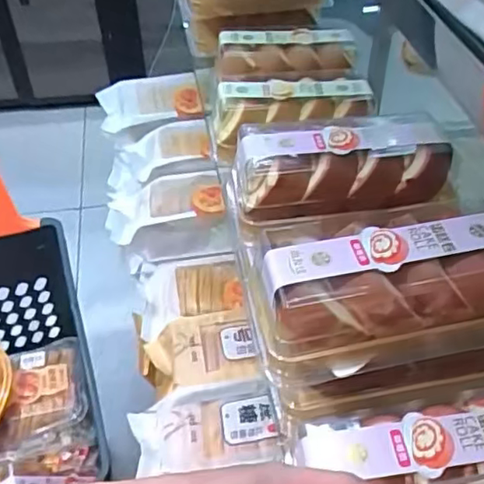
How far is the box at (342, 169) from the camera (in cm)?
52.0
